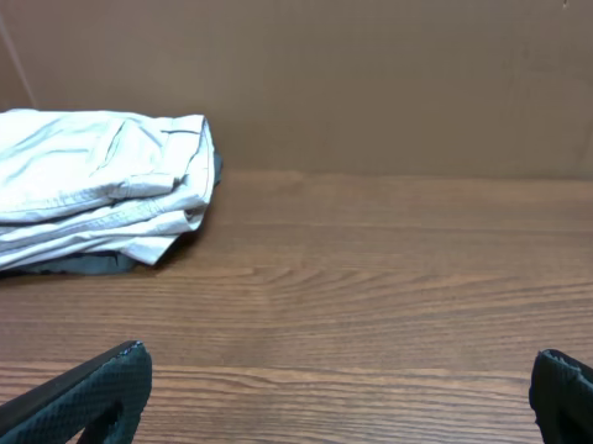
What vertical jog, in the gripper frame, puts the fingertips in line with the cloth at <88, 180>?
Down: 6 cm
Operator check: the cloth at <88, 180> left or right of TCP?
Left
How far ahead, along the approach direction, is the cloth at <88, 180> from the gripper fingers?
29 cm
